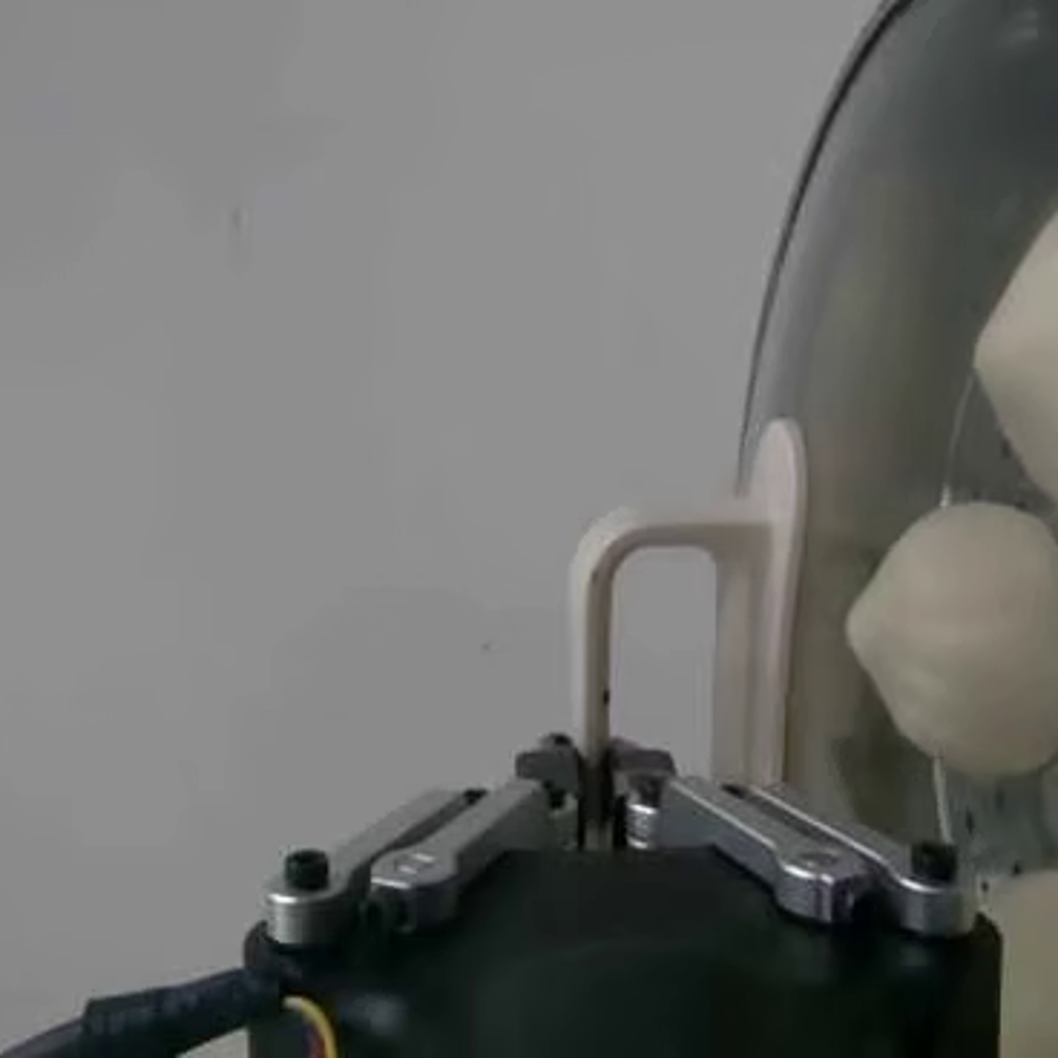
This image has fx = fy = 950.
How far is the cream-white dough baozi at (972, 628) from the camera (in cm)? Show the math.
Real size ≈ 7.2 cm
Endpoints: (914, 525), (1047, 760)
Size in pixels = √((1047 − 914)² + (760 − 525)²) = 270 px
Depth = focal length × real size / size in pixels = 950 × 7.2 / 270 = 25.3 cm
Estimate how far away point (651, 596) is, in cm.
53.2
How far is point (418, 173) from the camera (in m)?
0.497
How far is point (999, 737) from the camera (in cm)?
24.8
